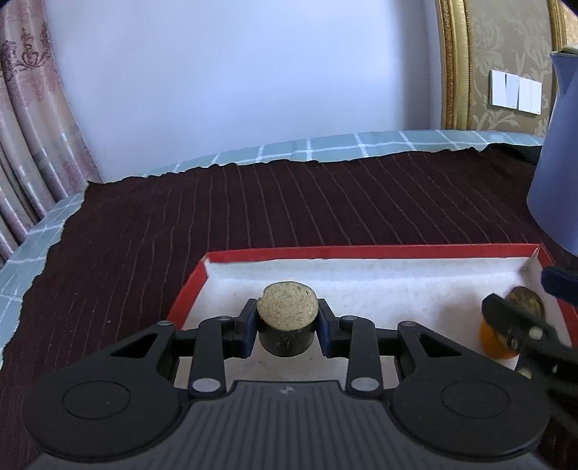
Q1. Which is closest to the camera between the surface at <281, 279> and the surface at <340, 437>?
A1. the surface at <340, 437>

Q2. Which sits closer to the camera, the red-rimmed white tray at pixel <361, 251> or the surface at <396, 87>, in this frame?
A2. the red-rimmed white tray at pixel <361, 251>

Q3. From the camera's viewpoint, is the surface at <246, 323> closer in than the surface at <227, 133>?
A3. yes

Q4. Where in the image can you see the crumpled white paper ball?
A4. crumpled white paper ball not found

